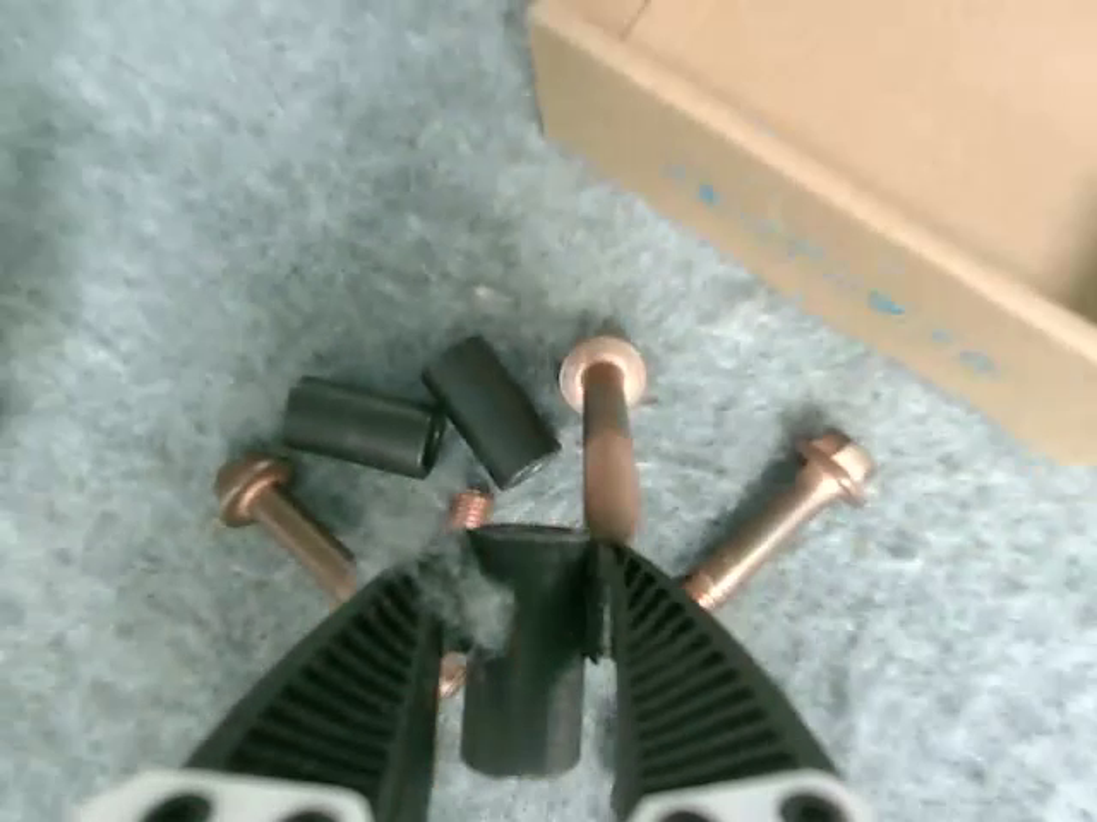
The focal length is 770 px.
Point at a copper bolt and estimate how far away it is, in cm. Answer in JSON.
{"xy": [835, 470], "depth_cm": 17.2}
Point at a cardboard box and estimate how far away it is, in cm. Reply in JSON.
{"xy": [888, 158], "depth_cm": 19.4}
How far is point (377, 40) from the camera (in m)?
0.20
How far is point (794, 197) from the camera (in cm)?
14.8
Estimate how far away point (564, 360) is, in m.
0.19
